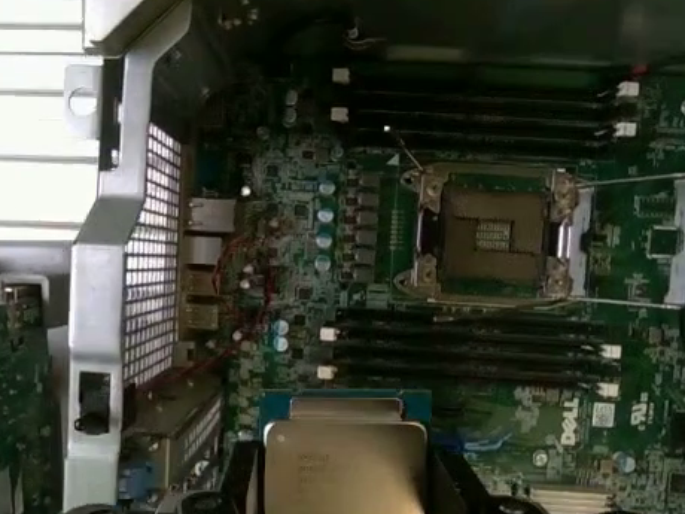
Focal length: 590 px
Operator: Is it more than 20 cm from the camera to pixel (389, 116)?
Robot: Yes.
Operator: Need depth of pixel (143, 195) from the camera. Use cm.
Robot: Estimated at 19.2 cm.
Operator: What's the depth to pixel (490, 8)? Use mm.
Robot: Its depth is about 267 mm.
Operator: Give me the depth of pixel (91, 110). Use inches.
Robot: I'd say 7.6 in.
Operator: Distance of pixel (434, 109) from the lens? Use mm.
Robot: Looks like 333 mm.
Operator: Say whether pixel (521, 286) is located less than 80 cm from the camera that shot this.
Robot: Yes.
